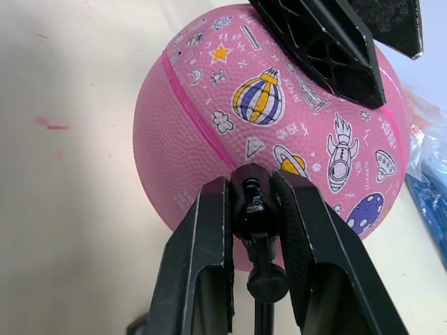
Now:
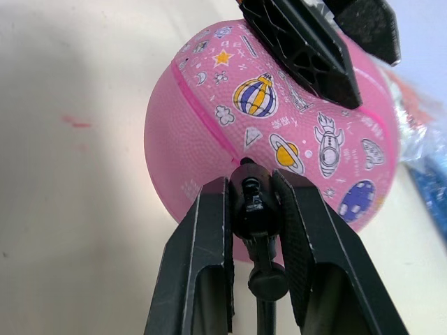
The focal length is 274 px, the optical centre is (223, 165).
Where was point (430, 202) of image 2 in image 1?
[424, 210]
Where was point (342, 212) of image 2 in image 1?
hidden
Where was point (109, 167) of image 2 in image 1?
[88, 175]
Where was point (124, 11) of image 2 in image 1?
[111, 1]
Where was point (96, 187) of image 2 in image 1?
[72, 199]
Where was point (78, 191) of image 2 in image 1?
[51, 204]
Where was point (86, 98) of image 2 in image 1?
[65, 97]
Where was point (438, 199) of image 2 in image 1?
[433, 207]
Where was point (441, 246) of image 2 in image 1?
[435, 254]
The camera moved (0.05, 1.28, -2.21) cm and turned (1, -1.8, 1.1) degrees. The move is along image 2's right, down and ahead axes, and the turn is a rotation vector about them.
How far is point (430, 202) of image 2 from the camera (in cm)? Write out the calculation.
Same point in image 1: (424, 210)
Lens distortion: too large to triangulate
Depth ~ 46.9 cm
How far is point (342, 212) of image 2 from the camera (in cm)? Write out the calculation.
Same point in image 1: hidden, so can't triangulate
Depth ~ 12.7 cm
